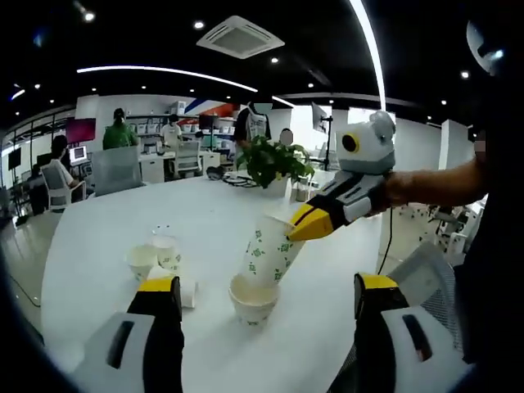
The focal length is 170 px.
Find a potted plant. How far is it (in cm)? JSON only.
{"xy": [272, 161], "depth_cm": 78.0}
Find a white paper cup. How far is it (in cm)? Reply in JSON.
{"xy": [254, 303], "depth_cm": 19.8}
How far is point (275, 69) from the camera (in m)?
3.518
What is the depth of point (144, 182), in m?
1.240
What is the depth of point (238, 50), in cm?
195.9
